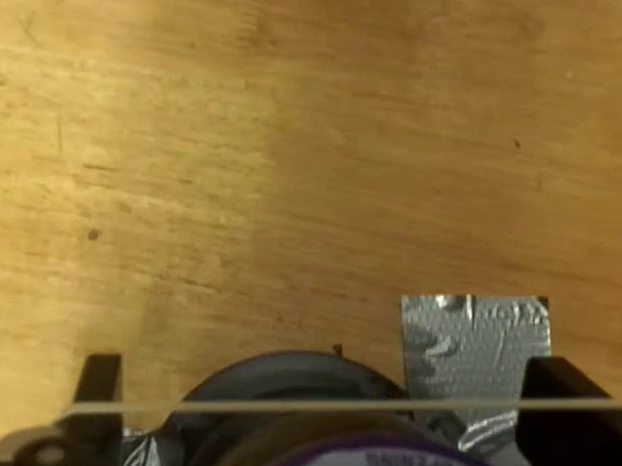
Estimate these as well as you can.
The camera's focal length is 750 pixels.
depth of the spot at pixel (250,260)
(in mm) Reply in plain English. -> Around 258 mm.
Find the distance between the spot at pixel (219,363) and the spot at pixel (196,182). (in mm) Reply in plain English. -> Close to 63 mm.
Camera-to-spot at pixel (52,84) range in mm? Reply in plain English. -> The camera is 259 mm from the spot at pixel (52,84).
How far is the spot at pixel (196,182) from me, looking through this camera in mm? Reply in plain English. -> Approximately 260 mm.
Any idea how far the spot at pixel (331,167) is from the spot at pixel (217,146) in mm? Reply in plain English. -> Just about 40 mm.
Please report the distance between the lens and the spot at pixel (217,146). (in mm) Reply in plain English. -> Maybe 262 mm.
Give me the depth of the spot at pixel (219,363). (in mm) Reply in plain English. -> Depth: 251 mm.
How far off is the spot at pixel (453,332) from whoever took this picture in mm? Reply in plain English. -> It's 262 mm away.
